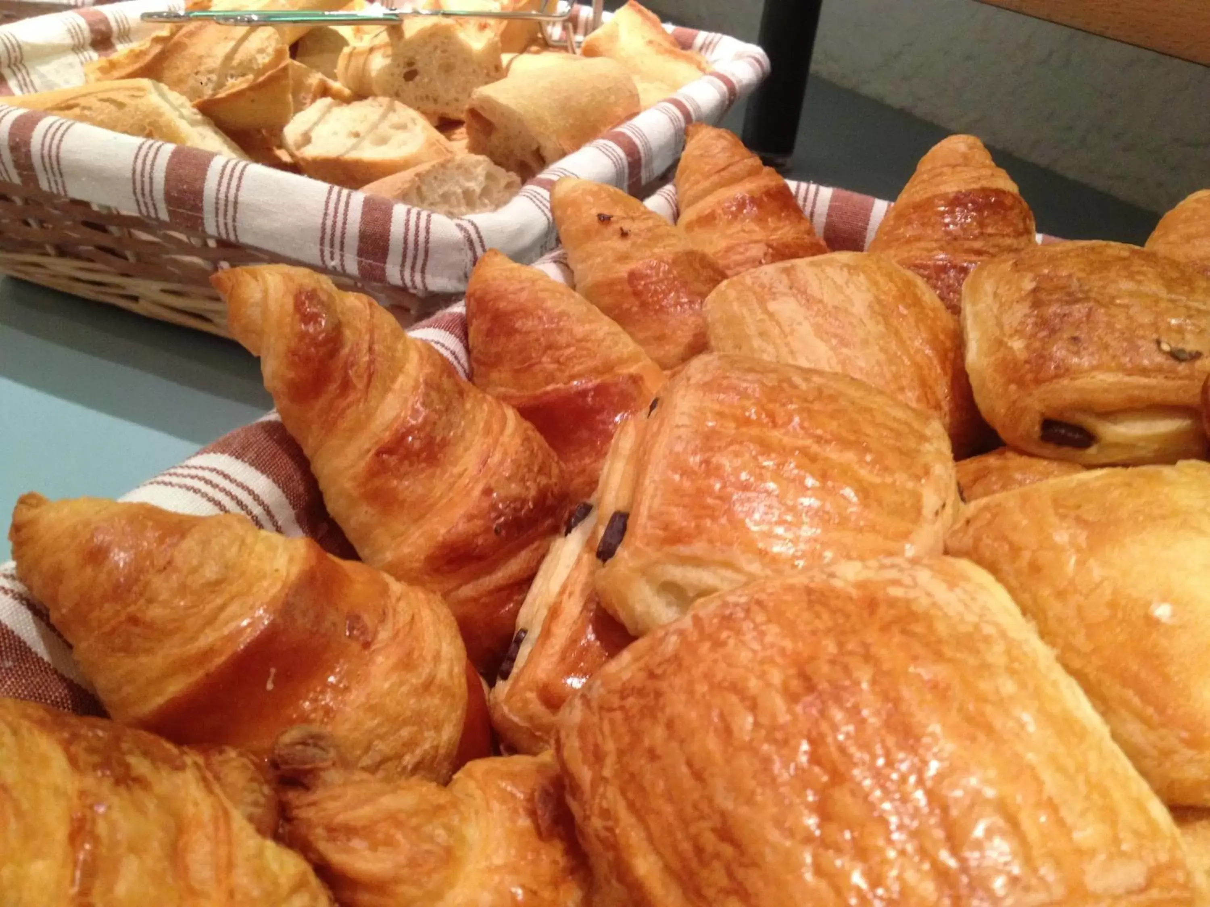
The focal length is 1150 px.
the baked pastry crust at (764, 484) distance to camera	0.257 metres
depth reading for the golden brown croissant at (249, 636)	0.254 metres
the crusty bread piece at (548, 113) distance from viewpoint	0.523 metres
